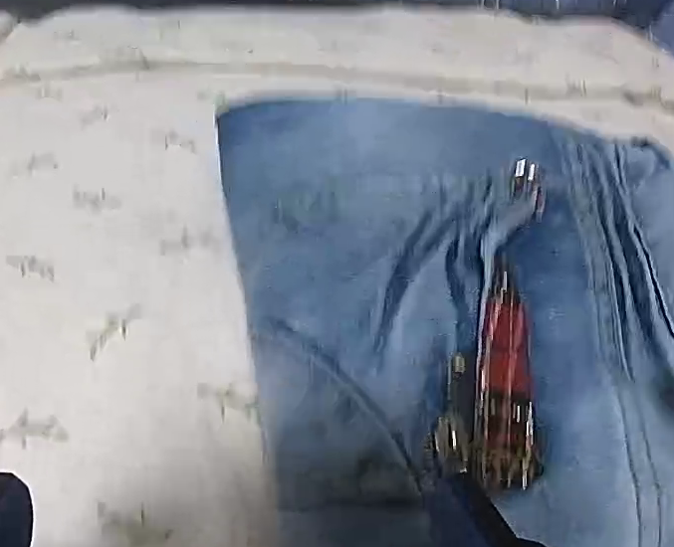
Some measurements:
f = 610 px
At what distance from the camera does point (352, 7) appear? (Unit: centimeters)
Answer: 43.4
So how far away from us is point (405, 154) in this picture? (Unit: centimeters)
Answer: 22.1
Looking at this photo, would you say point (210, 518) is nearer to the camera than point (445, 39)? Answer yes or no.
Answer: Yes
